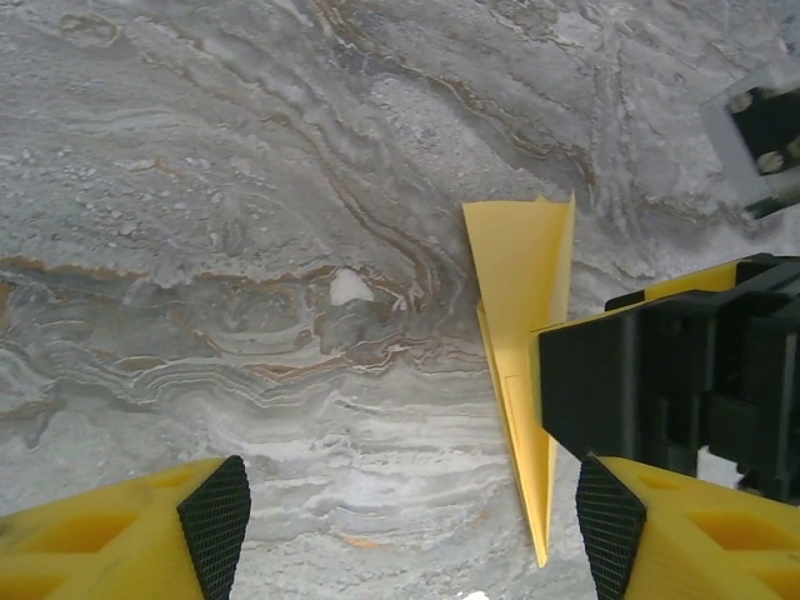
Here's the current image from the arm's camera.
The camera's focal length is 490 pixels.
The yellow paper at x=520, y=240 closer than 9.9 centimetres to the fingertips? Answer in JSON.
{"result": false}
